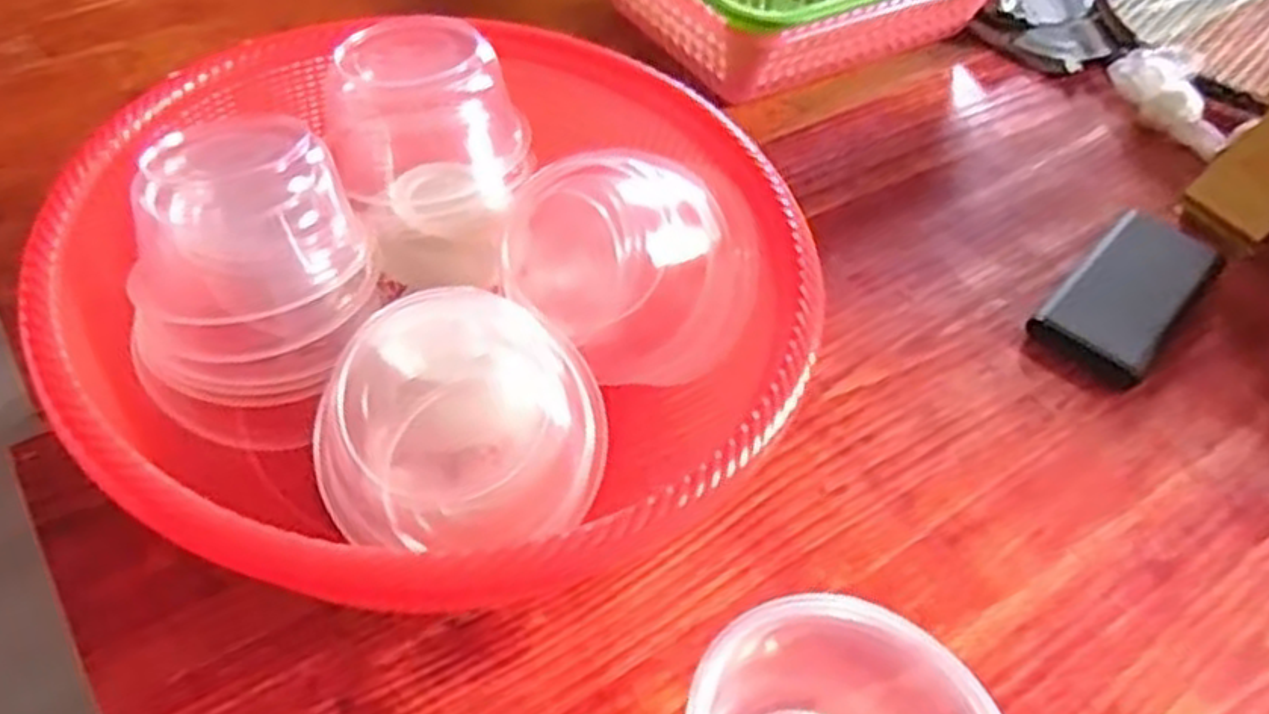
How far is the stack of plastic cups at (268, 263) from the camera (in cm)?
49.1
